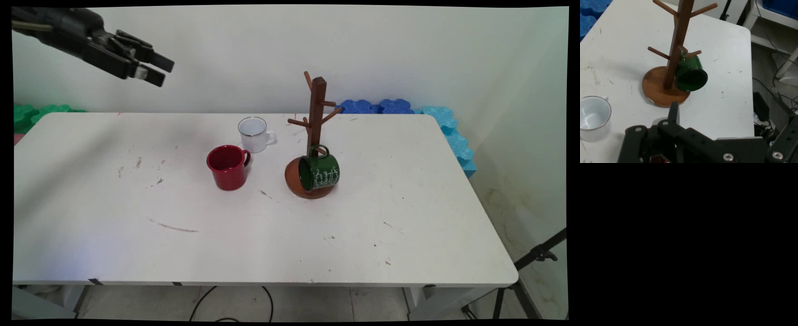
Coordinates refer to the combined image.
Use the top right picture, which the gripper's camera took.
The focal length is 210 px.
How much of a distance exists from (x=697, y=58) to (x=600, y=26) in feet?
1.28

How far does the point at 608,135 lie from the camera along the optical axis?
0.52m

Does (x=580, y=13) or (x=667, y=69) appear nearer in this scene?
(x=667, y=69)

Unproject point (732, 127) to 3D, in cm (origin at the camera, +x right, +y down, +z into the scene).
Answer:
(13.1, 13.9, 62.0)

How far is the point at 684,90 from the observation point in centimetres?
58.0

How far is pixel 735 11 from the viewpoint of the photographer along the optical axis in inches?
52.25

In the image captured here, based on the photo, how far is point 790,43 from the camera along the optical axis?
163.8 cm

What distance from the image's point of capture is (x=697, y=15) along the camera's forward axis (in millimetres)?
917

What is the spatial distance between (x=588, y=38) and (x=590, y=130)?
0.37 meters

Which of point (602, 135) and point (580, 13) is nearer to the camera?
point (602, 135)

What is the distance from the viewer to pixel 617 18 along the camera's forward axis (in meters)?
0.78

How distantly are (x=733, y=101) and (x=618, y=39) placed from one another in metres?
0.44

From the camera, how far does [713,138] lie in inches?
23.04

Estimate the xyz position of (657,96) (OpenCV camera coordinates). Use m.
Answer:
(-0.092, 0.044, 0.594)

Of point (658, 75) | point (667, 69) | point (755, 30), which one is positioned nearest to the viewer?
point (667, 69)

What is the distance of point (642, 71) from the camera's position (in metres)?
0.66

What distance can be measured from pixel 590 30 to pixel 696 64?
0.41 metres

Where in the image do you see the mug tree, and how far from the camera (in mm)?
[674, 61], 522 mm
